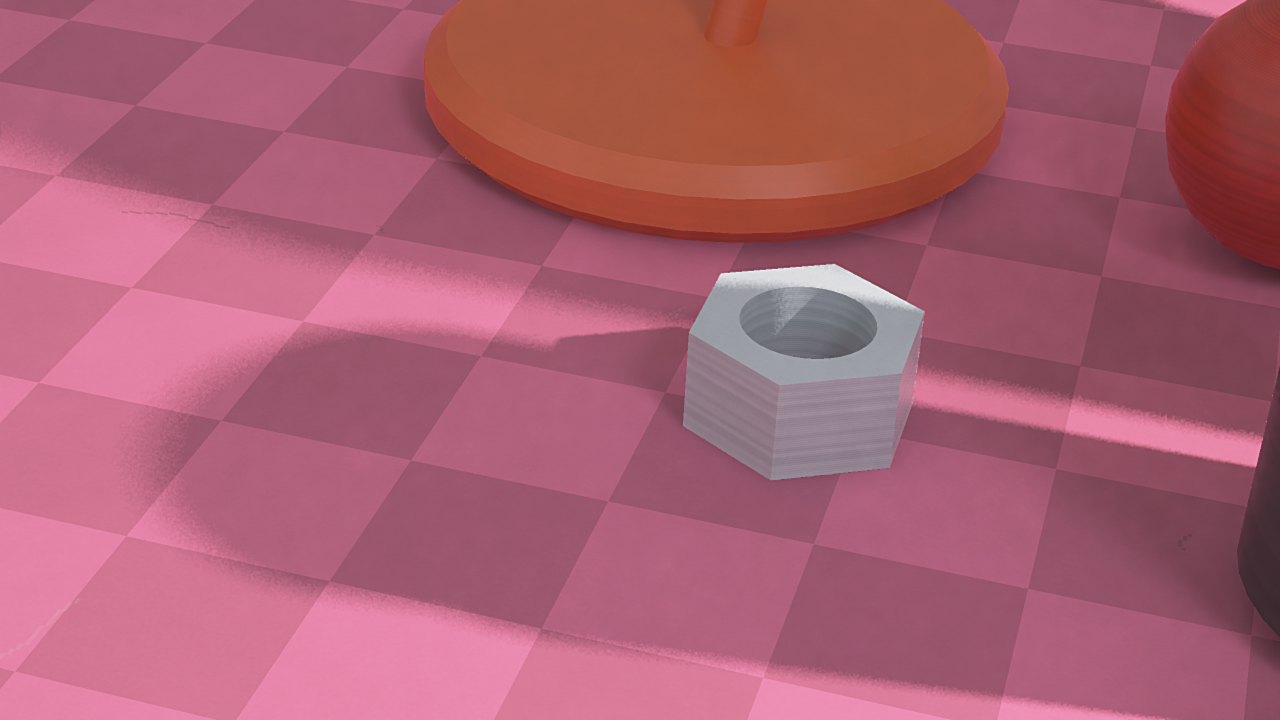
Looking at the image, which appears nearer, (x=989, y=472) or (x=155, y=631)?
(x=155, y=631)

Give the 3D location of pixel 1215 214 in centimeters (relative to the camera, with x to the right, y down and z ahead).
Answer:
(11.6, -2.9, 44.9)

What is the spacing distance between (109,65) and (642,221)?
0.147 metres

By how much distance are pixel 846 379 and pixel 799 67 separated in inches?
5.19

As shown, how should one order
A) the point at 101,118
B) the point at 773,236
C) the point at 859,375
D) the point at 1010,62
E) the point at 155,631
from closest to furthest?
the point at 155,631, the point at 859,375, the point at 773,236, the point at 101,118, the point at 1010,62

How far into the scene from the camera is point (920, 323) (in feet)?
1.319

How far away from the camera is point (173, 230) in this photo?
1.508 feet

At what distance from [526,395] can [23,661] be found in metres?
0.109

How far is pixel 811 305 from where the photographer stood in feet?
1.354

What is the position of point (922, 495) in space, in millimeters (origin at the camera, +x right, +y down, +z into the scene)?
(50, 24, 392)

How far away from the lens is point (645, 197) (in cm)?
45.6

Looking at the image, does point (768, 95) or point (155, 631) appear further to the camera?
point (768, 95)

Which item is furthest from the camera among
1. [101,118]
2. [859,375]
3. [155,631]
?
[101,118]

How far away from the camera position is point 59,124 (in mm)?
498

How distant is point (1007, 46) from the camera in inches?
21.88

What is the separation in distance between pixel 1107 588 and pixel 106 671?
16.3cm

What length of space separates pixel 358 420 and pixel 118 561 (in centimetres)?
5.6

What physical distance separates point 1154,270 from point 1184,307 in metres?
0.015

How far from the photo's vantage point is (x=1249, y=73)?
436 millimetres

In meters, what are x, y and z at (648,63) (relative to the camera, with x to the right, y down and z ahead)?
(0.002, -0.066, 0.496)

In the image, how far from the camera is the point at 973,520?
1.267 ft

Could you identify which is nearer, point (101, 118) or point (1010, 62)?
point (101, 118)

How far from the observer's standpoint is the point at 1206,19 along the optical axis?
1.888ft
